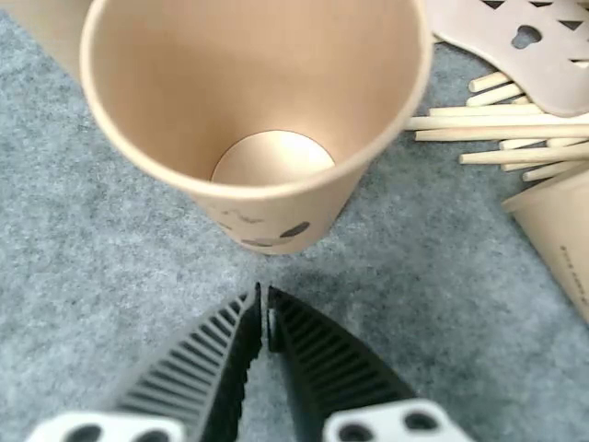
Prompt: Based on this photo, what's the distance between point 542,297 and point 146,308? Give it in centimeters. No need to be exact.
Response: 15 cm.

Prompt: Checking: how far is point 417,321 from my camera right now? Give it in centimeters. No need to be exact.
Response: 16 cm.

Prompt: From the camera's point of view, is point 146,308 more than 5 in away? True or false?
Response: True.

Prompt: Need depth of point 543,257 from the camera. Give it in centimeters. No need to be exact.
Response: 16 cm.

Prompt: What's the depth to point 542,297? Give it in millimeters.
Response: 158 mm.

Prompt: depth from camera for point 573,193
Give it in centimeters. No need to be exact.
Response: 13 cm.

